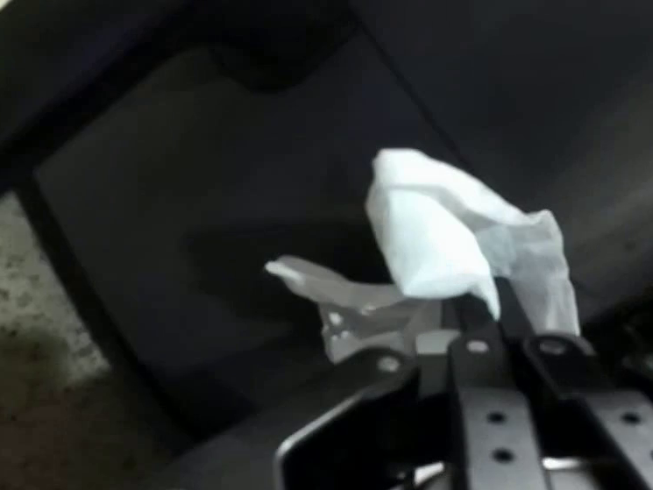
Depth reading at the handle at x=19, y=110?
0.165 m
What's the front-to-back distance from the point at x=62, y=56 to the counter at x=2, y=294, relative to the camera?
0.073 m
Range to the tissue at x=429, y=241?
0.147 m
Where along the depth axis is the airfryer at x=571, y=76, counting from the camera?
0.165 m
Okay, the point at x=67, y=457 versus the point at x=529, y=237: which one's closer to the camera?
the point at x=529, y=237
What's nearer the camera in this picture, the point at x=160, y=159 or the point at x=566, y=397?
the point at x=566, y=397
